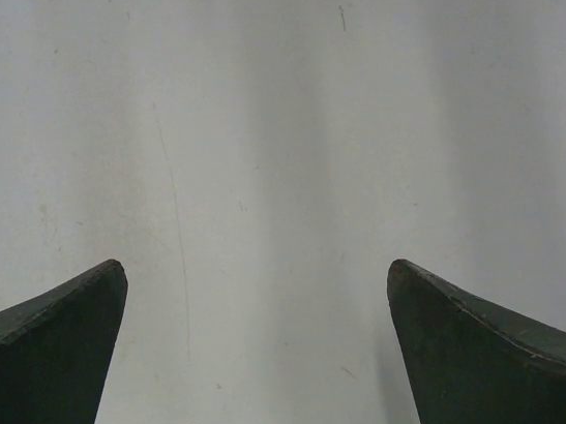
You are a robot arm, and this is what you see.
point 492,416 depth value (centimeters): 8
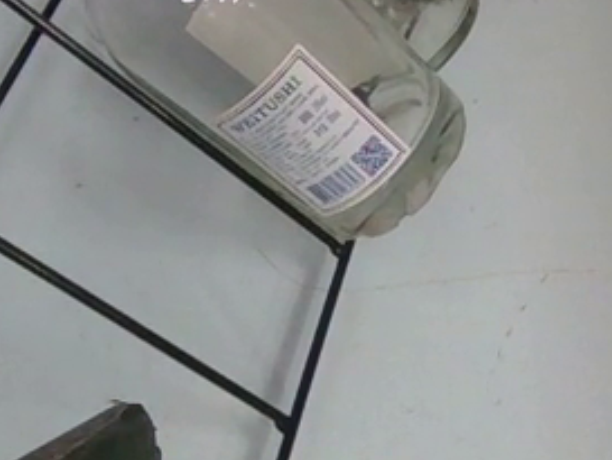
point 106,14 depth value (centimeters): 38
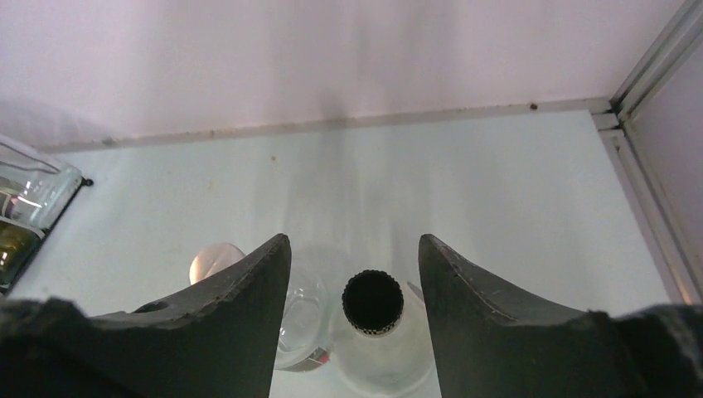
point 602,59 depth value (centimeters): 47
